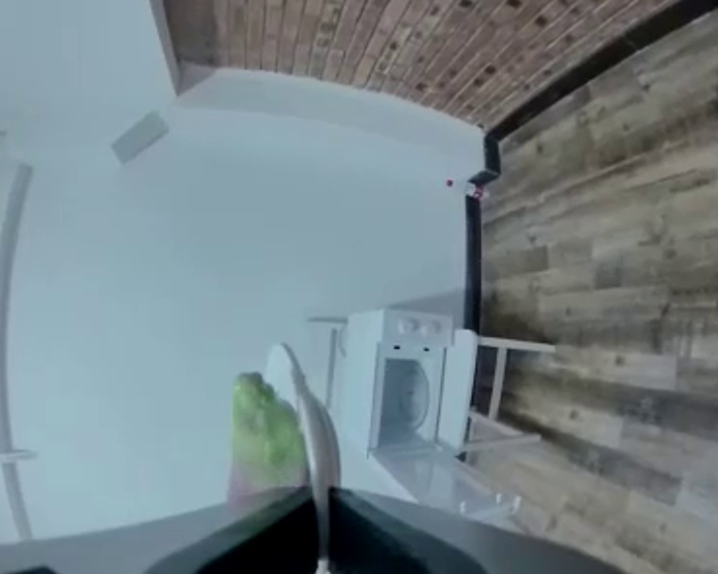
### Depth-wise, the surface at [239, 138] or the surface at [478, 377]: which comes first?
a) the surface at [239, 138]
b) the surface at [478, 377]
a

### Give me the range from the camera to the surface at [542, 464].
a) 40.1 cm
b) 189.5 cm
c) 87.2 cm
c

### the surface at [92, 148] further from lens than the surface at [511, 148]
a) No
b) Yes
a

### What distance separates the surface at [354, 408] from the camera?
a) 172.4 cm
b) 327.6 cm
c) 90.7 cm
c

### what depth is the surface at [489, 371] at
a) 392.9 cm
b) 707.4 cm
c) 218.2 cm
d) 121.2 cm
d

